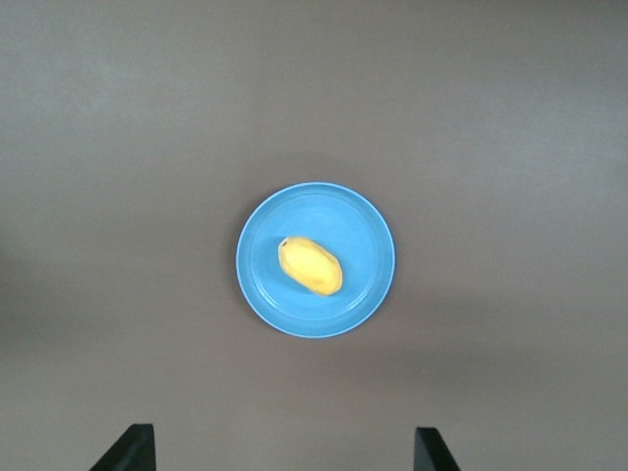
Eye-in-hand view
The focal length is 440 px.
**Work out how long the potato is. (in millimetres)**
87 mm

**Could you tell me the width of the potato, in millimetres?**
50 mm

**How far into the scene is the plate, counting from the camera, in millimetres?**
559 mm

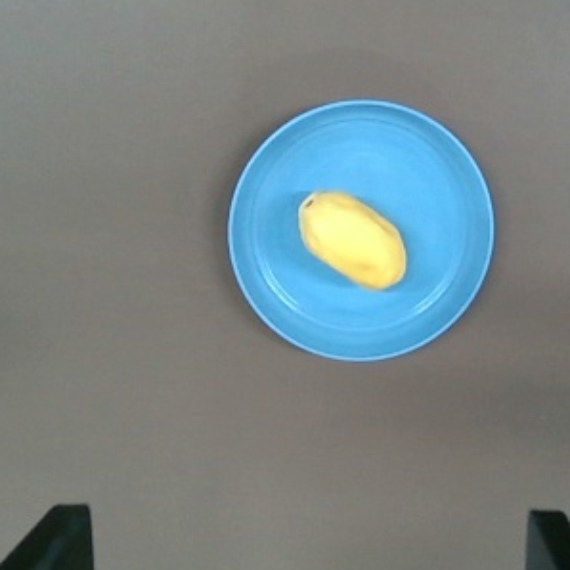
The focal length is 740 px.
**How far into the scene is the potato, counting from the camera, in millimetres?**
516 mm

